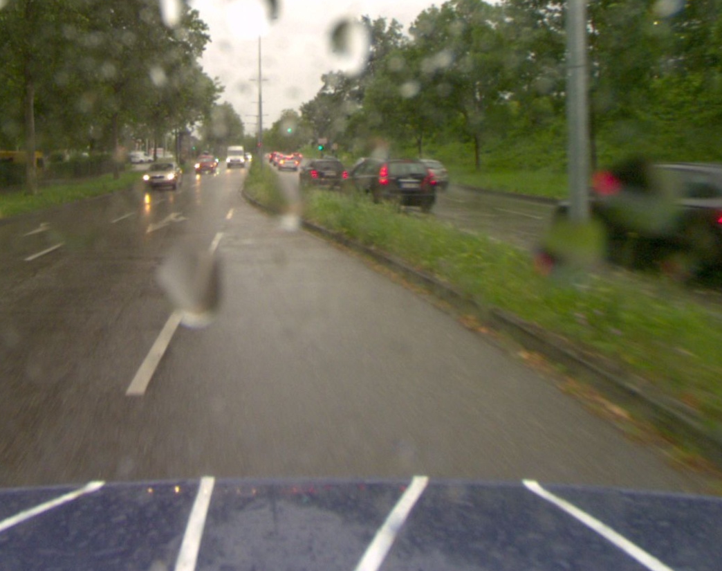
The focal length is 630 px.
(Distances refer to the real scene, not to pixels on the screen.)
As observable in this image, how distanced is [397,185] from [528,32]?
45.8 feet

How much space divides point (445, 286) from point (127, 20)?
772 inches

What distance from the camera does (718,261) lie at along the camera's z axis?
25.5ft

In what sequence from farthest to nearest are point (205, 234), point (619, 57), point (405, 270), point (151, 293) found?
point (619, 57)
point (205, 234)
point (405, 270)
point (151, 293)

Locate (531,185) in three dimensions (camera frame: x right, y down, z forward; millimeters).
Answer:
(7517, -4770, 31595)

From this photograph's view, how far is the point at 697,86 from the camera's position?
3899cm

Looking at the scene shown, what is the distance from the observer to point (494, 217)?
18806mm

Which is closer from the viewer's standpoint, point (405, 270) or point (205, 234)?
point (405, 270)

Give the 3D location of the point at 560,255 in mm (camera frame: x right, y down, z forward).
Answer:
(1935, -364, 7198)

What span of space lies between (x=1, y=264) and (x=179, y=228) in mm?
5050

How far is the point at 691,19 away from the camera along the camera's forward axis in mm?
32385

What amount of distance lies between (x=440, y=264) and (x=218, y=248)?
15.5ft

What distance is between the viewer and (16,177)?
122 ft

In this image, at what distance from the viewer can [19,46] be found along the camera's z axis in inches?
816

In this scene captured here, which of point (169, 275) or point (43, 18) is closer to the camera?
point (169, 275)

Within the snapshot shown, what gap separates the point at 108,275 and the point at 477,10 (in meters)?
38.2

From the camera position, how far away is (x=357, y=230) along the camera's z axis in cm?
1148

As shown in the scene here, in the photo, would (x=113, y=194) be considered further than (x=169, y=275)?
Yes

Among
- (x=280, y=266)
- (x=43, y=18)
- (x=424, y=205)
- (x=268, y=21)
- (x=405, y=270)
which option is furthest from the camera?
(x=268, y=21)

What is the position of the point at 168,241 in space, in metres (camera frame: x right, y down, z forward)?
(-3.90, -0.80, 12.27)

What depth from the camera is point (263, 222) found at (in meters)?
16.0

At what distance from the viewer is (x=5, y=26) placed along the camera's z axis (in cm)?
1683

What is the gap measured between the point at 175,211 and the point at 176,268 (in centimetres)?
1008
